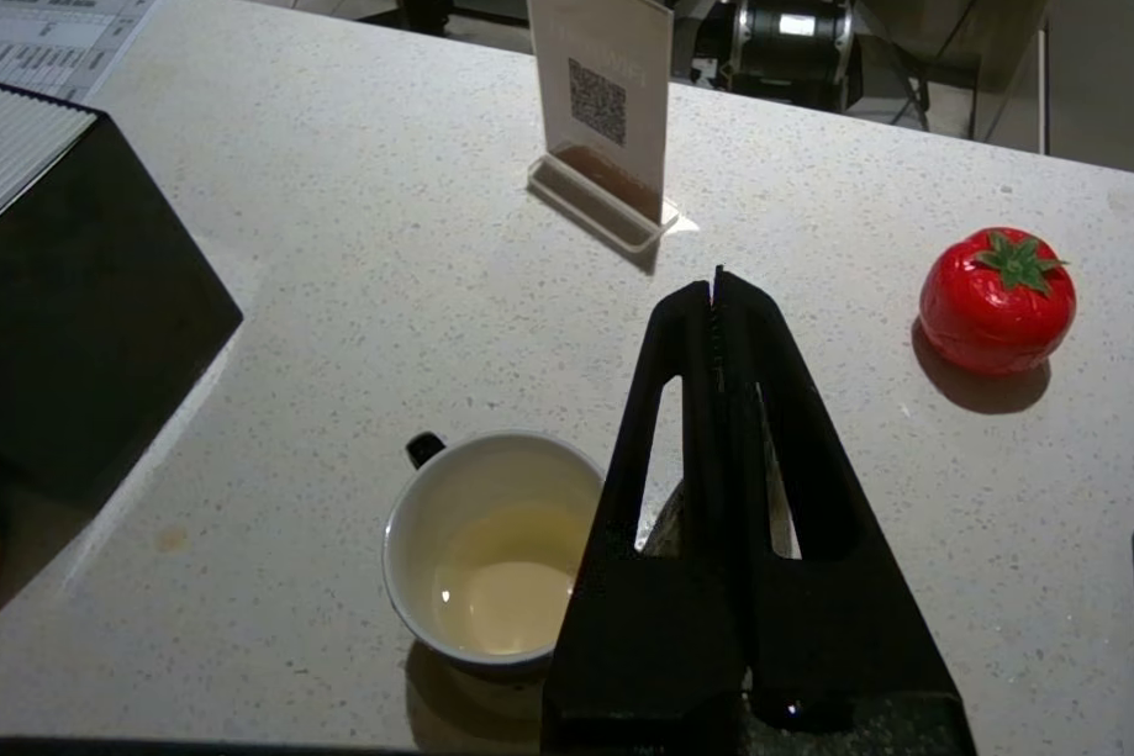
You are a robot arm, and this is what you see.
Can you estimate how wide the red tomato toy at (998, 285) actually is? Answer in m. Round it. Around 0.07 metres
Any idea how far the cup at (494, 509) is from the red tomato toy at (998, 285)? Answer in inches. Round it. Around 11 inches
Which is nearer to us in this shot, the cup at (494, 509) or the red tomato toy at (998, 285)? The cup
